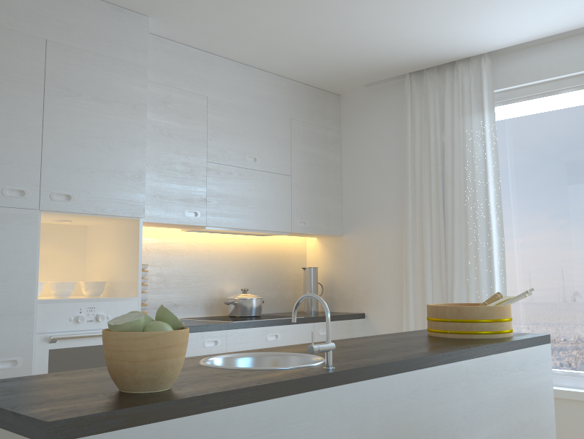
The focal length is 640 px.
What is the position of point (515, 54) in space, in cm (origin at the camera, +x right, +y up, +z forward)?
(148, 109, 420)

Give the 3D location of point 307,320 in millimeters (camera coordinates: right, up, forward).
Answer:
(106, -692, 4422)

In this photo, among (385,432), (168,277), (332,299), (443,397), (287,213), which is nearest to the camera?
(385,432)

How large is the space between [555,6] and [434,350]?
226 cm

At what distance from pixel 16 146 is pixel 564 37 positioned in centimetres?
327

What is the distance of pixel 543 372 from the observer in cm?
286

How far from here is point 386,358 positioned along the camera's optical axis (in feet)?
6.86

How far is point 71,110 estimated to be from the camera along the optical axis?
10.6 feet

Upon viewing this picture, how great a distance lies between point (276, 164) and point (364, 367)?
2.84 metres

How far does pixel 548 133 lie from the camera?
4121 millimetres

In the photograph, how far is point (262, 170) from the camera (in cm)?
448

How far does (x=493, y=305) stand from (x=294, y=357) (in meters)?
1.18

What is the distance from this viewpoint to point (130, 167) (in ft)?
11.3

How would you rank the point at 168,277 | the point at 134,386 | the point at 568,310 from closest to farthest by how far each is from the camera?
the point at 134,386, the point at 568,310, the point at 168,277

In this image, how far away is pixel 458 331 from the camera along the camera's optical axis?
9.13 feet

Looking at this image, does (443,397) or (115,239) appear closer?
(443,397)

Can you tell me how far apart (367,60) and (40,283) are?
255 centimetres

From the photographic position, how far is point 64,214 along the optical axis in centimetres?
319

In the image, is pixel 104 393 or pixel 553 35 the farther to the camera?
pixel 553 35

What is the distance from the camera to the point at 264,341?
4.10m

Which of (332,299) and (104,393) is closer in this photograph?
(104,393)

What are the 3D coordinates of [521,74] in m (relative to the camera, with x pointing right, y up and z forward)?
(1.51, 0.95, 4.17)

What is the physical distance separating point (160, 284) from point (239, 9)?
1854 mm
